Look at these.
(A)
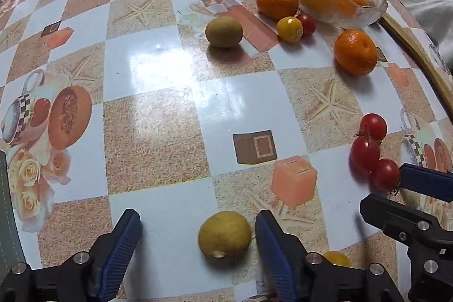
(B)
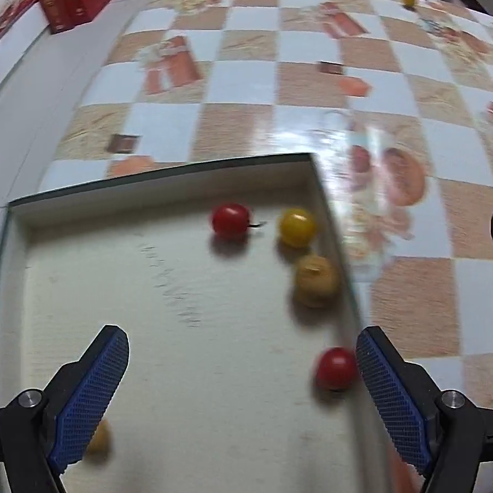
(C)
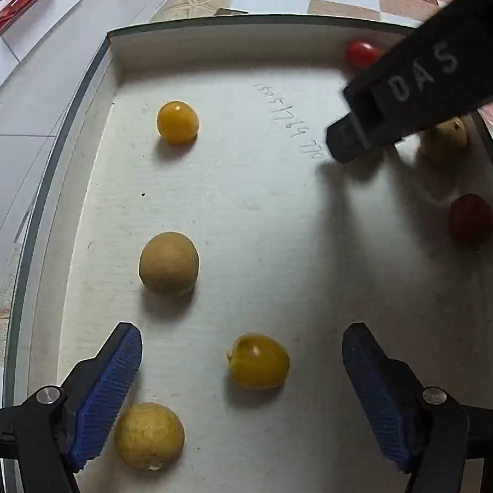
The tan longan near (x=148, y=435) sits 9.7 cm from the camera.
